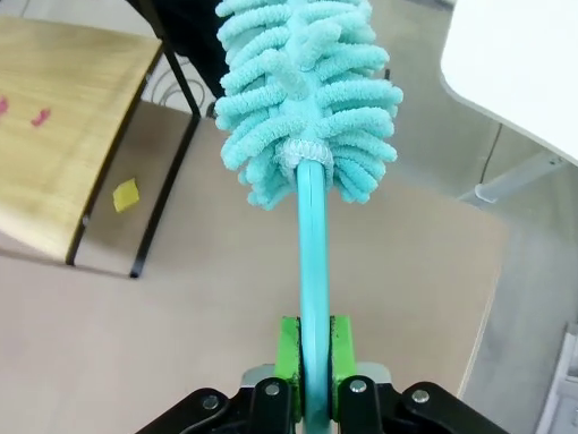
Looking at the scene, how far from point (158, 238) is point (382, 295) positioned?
0.26 meters

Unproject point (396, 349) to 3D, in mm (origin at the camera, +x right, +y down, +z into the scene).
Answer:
(113, 139, 410)

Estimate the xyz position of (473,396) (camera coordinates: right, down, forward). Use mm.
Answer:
(581, 560, 1130)

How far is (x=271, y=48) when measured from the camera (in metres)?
0.14

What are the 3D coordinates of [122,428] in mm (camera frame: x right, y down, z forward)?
(-196, 251, 419)

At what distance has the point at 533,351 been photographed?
44.65 inches

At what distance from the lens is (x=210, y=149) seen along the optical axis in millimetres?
472

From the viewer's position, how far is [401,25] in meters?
1.37

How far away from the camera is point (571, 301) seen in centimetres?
114.9

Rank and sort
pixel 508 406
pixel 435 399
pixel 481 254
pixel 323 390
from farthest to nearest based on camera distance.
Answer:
pixel 508 406 > pixel 481 254 > pixel 323 390 > pixel 435 399

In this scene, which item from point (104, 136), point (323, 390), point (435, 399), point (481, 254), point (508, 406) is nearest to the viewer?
point (435, 399)

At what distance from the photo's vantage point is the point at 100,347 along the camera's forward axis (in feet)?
1.44

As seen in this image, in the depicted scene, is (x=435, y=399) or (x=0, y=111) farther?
(x=0, y=111)

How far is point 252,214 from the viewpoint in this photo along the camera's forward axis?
451 millimetres

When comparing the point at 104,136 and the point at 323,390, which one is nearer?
the point at 323,390

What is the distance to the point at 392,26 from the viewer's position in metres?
1.37

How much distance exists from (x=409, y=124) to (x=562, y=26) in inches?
32.81

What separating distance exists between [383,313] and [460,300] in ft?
0.28

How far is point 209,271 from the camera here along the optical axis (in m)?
0.44

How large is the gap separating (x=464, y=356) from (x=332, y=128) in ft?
1.21

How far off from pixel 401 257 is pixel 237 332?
7.58 inches

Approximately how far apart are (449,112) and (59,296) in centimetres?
125.8

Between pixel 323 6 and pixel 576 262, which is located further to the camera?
pixel 576 262
